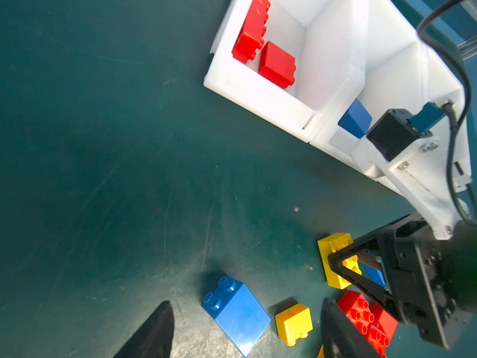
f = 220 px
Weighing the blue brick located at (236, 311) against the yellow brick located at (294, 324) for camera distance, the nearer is the blue brick.
